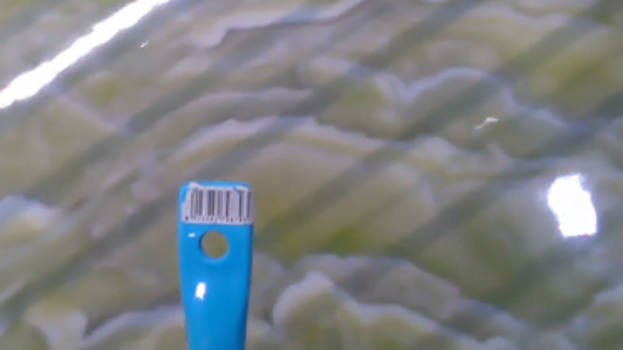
Query: Give me the depth of point <267, 310>. Reply in plain English.
Result: The camera sees point <267, 310> at a depth of 13.5 in.
Query: Give me the depth of point <4, 339>. Reply in plain English.
Result: The camera sees point <4, 339> at a depth of 13.3 in.
Query: Give me the depth of point <123, 22>. Reply in plain English.
Result: The camera sees point <123, 22> at a depth of 14.4 in.
Query: Give me the depth of point <546, 278>. Reply in plain English.
Result: The camera sees point <546, 278> at a depth of 13.7 in.
Query: Give me the depth of point <176, 19>. Reply in plain English.
Result: The camera sees point <176, 19> at a depth of 14.4 in.
